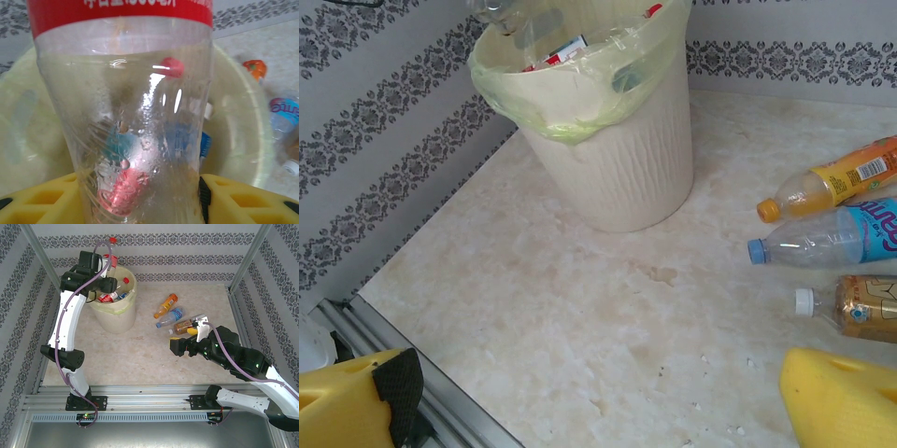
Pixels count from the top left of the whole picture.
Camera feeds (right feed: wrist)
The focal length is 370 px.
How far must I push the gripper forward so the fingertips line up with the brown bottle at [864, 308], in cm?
22.0 centimeters from the fingertips.
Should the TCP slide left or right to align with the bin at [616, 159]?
Right, I think.
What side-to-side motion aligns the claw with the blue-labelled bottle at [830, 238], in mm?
Just about 269 millimeters right.
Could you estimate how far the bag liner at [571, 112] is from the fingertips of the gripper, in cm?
It measures 34.2 centimeters.
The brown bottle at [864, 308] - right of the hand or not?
Yes
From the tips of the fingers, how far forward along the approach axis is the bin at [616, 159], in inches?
Still 14.9 inches.
